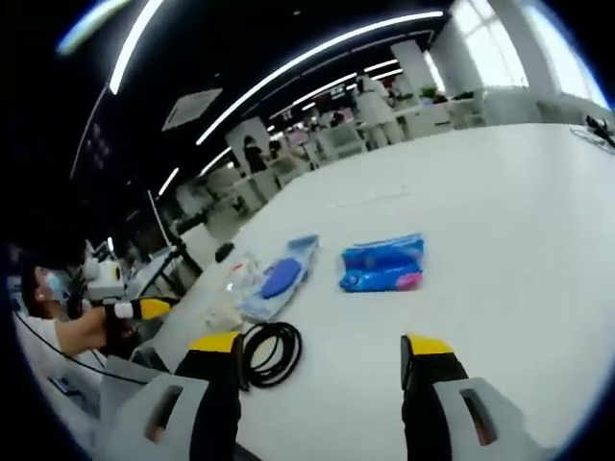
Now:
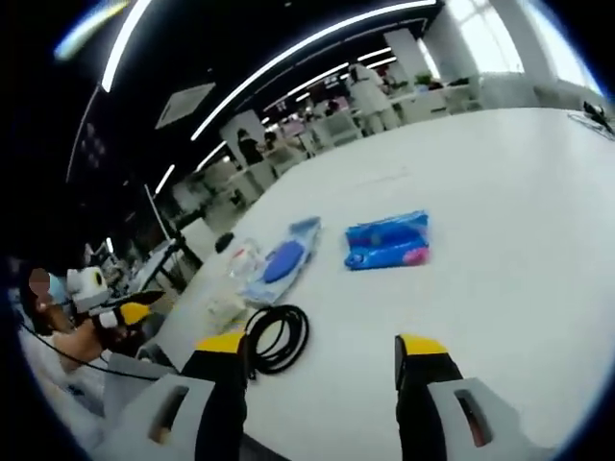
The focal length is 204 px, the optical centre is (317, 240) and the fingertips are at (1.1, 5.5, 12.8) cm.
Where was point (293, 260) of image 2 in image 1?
[290, 278]
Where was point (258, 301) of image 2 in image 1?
[255, 316]
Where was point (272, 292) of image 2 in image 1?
[268, 309]
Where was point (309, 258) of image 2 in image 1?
[306, 277]
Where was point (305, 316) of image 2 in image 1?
[299, 334]
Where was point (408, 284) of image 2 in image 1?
[403, 307]
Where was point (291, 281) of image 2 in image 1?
[287, 299]
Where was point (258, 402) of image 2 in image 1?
[251, 414]
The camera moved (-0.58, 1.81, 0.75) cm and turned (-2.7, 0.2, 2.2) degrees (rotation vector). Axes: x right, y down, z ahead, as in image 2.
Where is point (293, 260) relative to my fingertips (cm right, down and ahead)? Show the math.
Same point in image 1: (290, 278)
Lens distortion: small
Without the rotation = (290, 278) rotated by (2.7, -0.2, -2.2) degrees = (291, 269)
Shift in y = 269 − 260 = 9 px, too small to triangulate
Depth ≈ 37.8 cm
Right of the camera ≈ -4.4 cm
Down from the camera ≈ 3.9 cm
From the fingertips = (right, down, depth) − fingertips = (-4.4, 3.9, 37.8) − (1.1, 5.5, 12.8) = (-5.5, -1.6, 25.0) cm
Between the fingers? no
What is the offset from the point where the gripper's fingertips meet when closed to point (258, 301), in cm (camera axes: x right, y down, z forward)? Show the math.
Same point in image 1: (255, 316)
Lens distortion: small
Without the rotation = (255, 316) rotated by (2.7, -0.2, -2.2) degrees = (258, 308)
Shift in y = 308 − 301 = 7 px, too small to triangulate
Depth ≈ 32.5 cm
Right of the camera ≈ -9.9 cm
Down from the camera ≈ 10.4 cm
From the fingertips = (right, down, depth) − fingertips = (-9.9, 10.4, 32.5) − (1.1, 5.5, 12.8) = (-11.0, 4.9, 19.7) cm
Between the fingers? no
